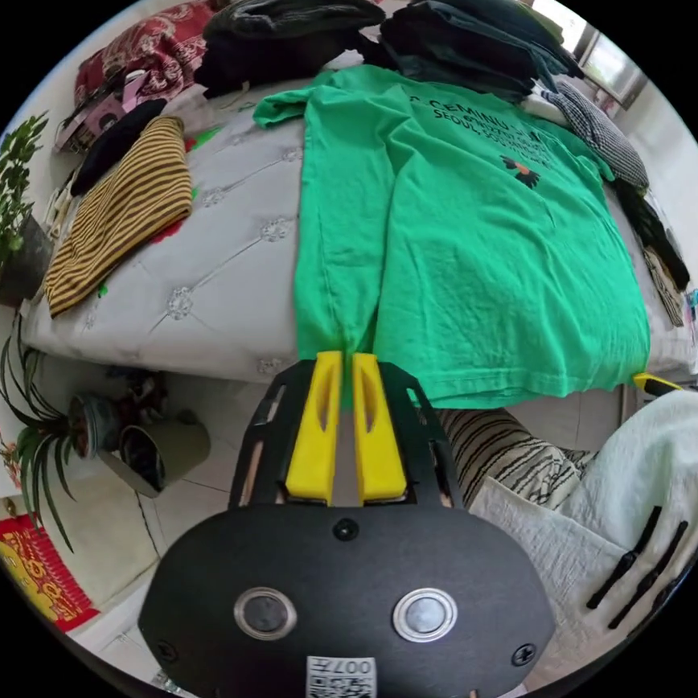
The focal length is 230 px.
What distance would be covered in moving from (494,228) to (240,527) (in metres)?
0.34

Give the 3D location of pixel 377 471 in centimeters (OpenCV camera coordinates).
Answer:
(0.9, 3.9, 6.6)

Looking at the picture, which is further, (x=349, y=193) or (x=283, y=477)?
(x=349, y=193)

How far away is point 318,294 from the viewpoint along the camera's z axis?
215 mm

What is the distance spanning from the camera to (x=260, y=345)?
0.23 m

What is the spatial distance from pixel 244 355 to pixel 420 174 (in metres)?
0.31

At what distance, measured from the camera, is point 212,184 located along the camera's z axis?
0.859 ft

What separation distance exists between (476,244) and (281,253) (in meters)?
0.22

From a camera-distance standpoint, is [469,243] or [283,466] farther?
[469,243]

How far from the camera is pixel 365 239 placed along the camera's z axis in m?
0.23

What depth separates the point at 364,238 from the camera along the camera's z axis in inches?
8.93

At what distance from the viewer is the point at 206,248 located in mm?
236

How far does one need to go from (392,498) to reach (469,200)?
326mm

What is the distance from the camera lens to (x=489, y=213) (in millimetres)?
228

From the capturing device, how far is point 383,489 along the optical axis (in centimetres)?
6.0

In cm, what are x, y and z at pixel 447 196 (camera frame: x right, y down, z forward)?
(12.4, -19.3, 23.4)

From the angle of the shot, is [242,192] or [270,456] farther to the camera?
[242,192]

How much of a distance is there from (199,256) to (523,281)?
394mm

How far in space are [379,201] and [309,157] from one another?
0.14 meters

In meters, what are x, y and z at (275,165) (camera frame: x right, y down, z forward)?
(-0.110, -0.275, 0.264)

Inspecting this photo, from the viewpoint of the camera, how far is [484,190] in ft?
0.77
